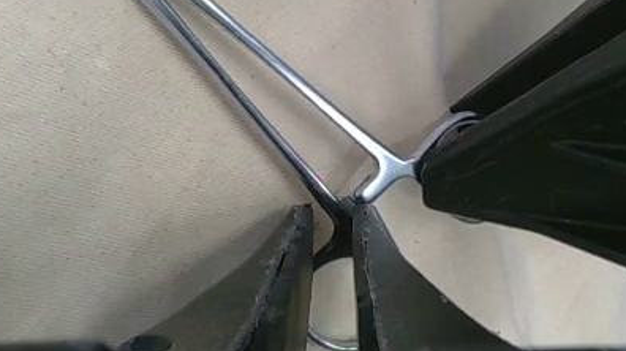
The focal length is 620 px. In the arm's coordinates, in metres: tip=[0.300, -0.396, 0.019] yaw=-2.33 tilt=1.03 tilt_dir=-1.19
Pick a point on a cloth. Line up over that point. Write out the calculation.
Cloth: pixel (57, 181)
Where the gripper would land: (327, 211)
Offset right in the picture ~ -0.060 m
Offset up in the picture ~ 0.009 m
Picture right, in the arm's axes = (cos(yaw), sin(yaw)) = (cos(-2.33), sin(-2.33)) = (-0.688, -0.725)
Picture up, in the arm's axes = (-sin(yaw), cos(yaw)) = (0.725, -0.688)
Move = offset right * picture right + offset up * picture up = -0.060 * (-0.688, -0.725) + 0.009 * (0.725, -0.688) = (0.048, 0.037) m
Goal = tip + move = (0.300, -0.396) + (0.048, 0.037) = (0.348, -0.359) m
Distance to move = sqrt(0.048**2 + 0.037**2) = 0.061 m
Lined up before moving (within 0.02 m)? 0.061 >= 0.02, so no
